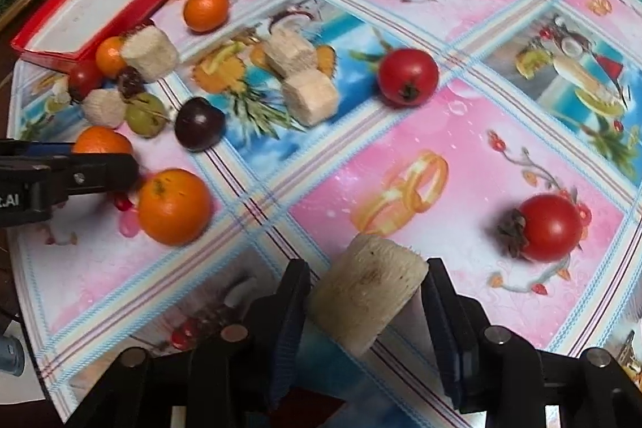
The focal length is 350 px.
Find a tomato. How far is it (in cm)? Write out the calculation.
Location: (409, 73)
Edge pixels: (377, 77), (438, 77)
Size in the image = 438 - 377 = 61 px
True size ≈ 3.0 cm
Depth = focal length * true size / size in the image = 350 * 3.0 / 61 = 17.2 cm
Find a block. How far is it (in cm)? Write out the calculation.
Location: (309, 93)
Edge pixels: (298, 72), (322, 121)
Size in the image = sqrt((322 - 298)^2 + (121 - 72)^2) = 55 px
True size ≈ 2.7 cm
Depth = focal length * true size / size in the image = 350 * 2.7 / 55 = 17.2 cm
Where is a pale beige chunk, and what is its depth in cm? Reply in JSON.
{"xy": [365, 287], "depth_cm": 10.0}
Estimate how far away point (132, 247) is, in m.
0.14
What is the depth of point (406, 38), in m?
0.21
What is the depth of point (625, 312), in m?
0.12
